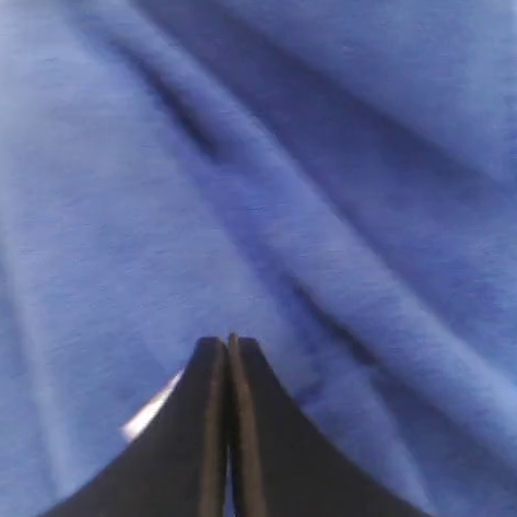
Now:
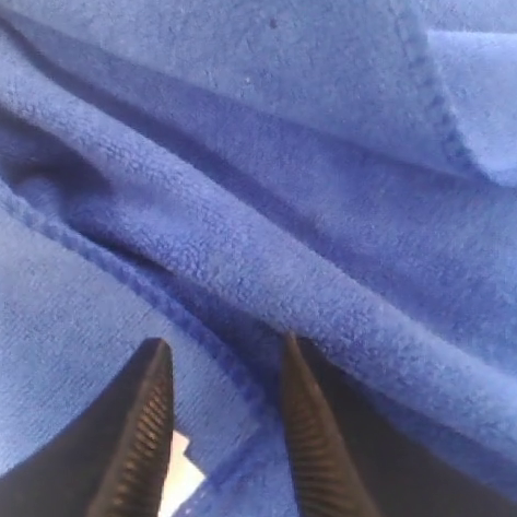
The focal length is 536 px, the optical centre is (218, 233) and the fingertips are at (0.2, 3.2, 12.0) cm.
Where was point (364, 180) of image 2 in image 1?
[406, 176]
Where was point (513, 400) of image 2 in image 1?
[498, 394]
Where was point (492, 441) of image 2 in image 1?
[477, 426]
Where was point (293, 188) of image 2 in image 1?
[343, 171]
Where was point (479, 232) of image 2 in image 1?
[492, 243]
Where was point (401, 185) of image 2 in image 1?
[437, 187]
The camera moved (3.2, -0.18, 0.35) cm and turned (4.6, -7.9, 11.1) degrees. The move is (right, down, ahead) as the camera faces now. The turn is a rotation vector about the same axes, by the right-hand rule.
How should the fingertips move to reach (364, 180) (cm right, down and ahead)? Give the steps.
Match in image 1: (406, 176)
Lens distortion: small
With the camera's turn undone = (406, 176) rotated by (-4.6, 7.9, -11.1) degrees = (480, 173)
Disparity in x = 480 - 364 = 116 px
Pixels from centre = 480 - 218 = 262 px
Depth = (focal length * move right - pixels from centre * move ahead) / disparity = (536 * 3.2 - 262 * 0.35) / 116 = (1715.2 - 91.7) / 116 = 1623.5 / 116 = 14.0 cm
Right of the camera = (x - centre x) * depth / focal length = (364 - 218) * 14.0 / 536 = 3.8 cm
Down from the camera = (y - centre y) * depth / focal length = (180 - 233) * 14.0 / 536 = -1.4 cm
From the fingertips = (right, down, depth) - fingertips = (3.8, -1.4, 14.0) - (0.2, 3.2, 12.0) = (3.6, -4.6, 2.0) cm
Between the fingers? no
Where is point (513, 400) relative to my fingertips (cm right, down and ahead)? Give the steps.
Match in image 1: (498, 394)
Lens distortion: small
With the camera's turn undone = (498, 394) rotated by (-4.6, 7.9, -11.1) degrees = (643, 387)
Disparity in x = 643 - 513 = 130 px
Pixels from centre = 643 - 218 = 425 px
Depth = (focal length * move right - pixels from centre * move ahead) / disparity = (536 * 3.2 - 425 * 0.35) / 130 = (1715.2 - 148.75) / 130 = 1566.45 / 130 = 12.0 cm
Right of the camera: about 6.4 cm
Down from the camera: about 3.7 cm
From the fingertips = (right, down, depth) - fingertips = (6.4, 3.7, 12.0) - (0.2, 3.2, 12.0) = (6.2, 0.5, 0.0) cm
Between the fingers? no
